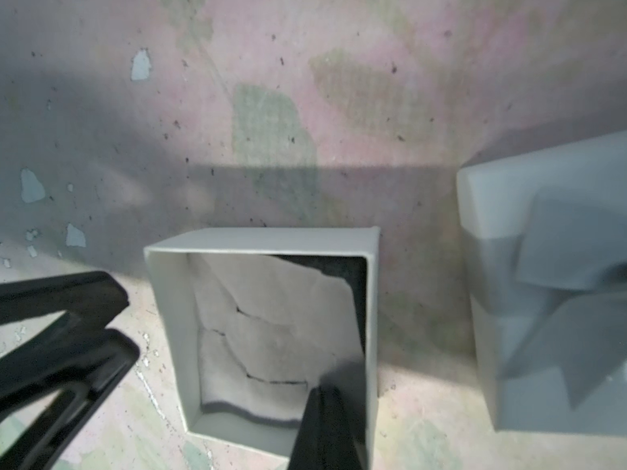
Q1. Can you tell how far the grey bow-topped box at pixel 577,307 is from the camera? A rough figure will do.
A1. 6 centimetres.

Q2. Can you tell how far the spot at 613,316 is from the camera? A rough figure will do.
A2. 6 centimetres.

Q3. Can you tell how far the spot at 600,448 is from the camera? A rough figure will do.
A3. 9 centimetres.

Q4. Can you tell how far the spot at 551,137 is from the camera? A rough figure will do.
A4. 8 centimetres.

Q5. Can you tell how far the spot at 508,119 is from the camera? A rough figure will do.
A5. 8 centimetres.

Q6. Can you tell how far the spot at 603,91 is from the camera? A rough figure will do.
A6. 7 centimetres.

